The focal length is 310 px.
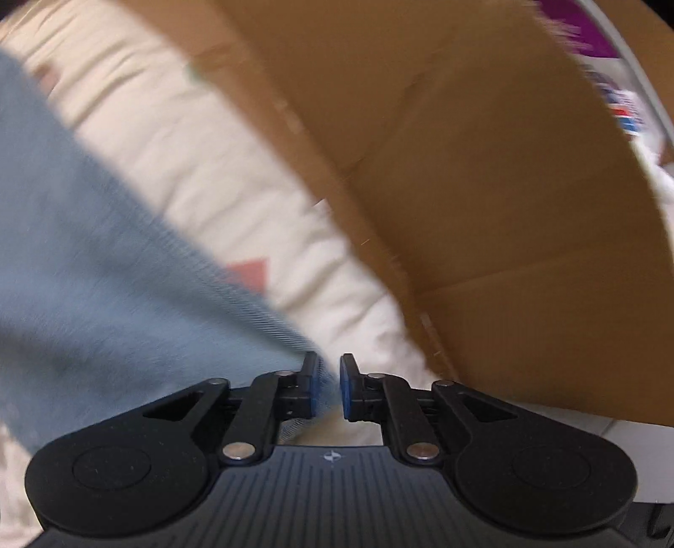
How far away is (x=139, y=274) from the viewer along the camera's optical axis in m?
0.17

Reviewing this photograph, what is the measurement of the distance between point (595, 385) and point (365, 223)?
21.0cm

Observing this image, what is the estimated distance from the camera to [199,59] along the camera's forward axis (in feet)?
0.79

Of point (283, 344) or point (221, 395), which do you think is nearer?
point (221, 395)

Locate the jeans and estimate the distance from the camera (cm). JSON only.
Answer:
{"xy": [105, 295], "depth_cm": 15.6}

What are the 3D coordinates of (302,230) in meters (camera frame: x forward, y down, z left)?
(0.221, -0.039, 0.022)

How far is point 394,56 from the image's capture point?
14.9 centimetres

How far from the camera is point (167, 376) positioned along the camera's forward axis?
0.15m

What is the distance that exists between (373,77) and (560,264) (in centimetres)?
15.8

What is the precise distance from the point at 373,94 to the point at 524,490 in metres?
0.21

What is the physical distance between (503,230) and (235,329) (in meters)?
0.15

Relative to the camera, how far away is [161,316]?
0.538 feet

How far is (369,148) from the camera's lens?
0.21m

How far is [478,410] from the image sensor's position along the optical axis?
0.08m

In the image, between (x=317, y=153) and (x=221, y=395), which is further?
(x=317, y=153)

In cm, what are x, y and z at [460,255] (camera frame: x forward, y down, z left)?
(18.5, -1.9, -8.0)

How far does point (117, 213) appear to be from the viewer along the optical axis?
0.17 meters

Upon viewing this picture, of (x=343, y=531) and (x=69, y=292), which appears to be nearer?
(x=343, y=531)
